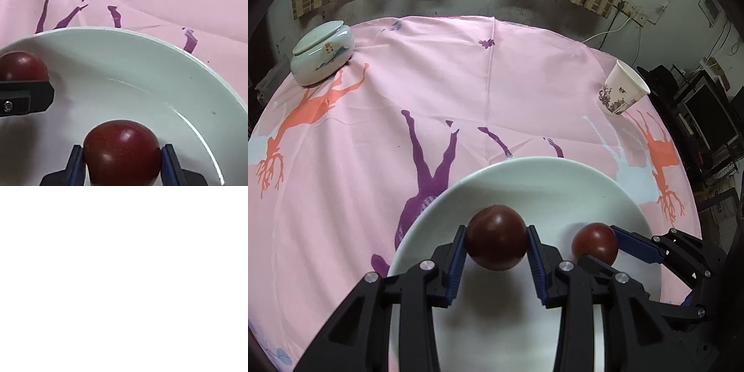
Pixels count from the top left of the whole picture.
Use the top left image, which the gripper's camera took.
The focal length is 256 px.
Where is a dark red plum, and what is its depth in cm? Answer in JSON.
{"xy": [120, 163], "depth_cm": 11.0}
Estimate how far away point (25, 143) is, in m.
0.167
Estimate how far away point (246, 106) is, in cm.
12.6
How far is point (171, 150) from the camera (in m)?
0.112
